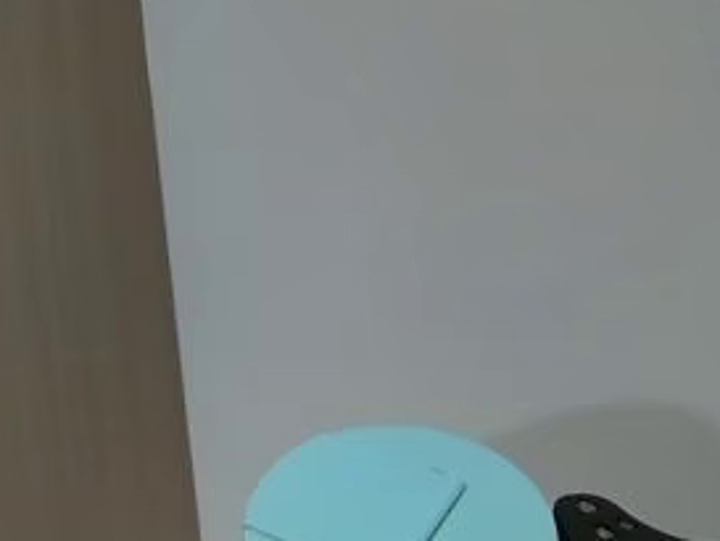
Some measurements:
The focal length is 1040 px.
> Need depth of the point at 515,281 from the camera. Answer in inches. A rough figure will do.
~30 inches
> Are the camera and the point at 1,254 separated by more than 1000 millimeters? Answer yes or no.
no
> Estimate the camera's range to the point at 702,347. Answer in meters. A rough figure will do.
~0.69 meters
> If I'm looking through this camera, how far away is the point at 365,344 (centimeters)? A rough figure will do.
~83 centimeters
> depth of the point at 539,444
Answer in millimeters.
~766 millimeters
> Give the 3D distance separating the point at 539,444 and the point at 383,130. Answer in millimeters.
~260 millimeters
